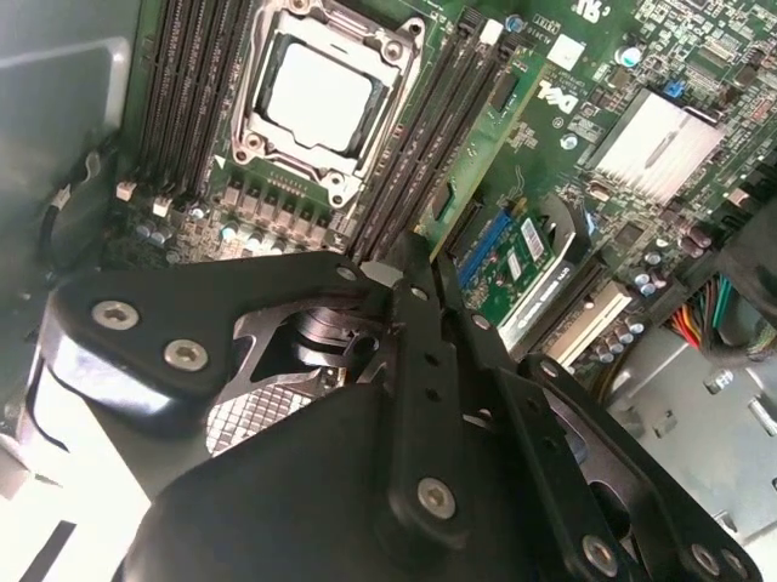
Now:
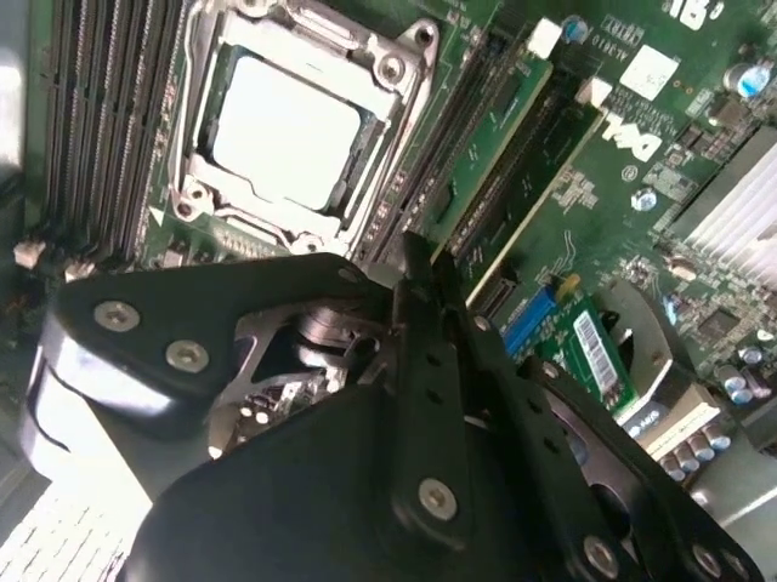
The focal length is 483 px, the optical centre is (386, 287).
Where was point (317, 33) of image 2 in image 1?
[343, 26]
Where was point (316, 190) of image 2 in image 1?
[339, 138]
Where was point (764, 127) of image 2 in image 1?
[643, 89]
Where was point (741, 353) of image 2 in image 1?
[646, 257]
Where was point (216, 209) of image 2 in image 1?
[266, 153]
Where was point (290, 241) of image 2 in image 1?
[320, 178]
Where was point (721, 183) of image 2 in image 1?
[620, 128]
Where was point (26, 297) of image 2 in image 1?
[114, 229]
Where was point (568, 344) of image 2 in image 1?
[517, 241]
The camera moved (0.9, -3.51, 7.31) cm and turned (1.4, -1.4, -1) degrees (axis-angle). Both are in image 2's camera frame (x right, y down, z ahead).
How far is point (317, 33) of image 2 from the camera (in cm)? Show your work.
Match in image 1: (343, 26)
Lens distortion: small
Without the rotation = (343, 26) rotated by (-1.4, 1.4, 1) degrees = (360, 41)
Parallax in x = 360 − 317 = 43 px
Pixels from centre = 360 − 386 = -26 px
Depth = (focal length × move right − pixels from centre × move ahead) ÷ parallax = (483 × 0.9 − (-26) × 7.31) ÷ 43 = (434.7 − (-190.06)) ÷ 43 = 624.76 ÷ 43 = 14.5 cm
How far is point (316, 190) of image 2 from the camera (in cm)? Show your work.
Match in image 1: (339, 138)
Lens distortion: small
Without the rotation = (339, 138) rotated by (-1.4, 1.4, 1) degrees = (354, 150)
Parallax in y = 150 − 190 = -40 px
Pixels from centre = 150 − 287 = -137 px
Depth = (focal length × move down − pixels from centre × move ahead) ÷ parallax = (483 × (-3.51) − (-137) × 7.31) ÷ (-40) = (-1695.33 − (-1001.47)) ÷ (-40) = -693.86 ÷ (-40) = 17.3 cm
